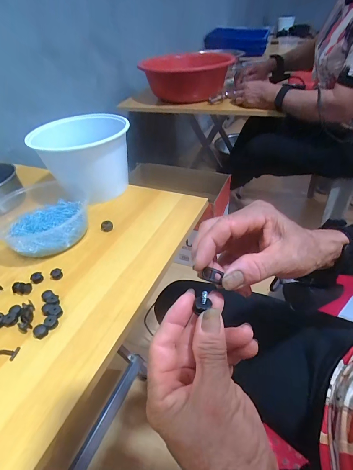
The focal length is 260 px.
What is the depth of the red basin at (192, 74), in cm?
95.5
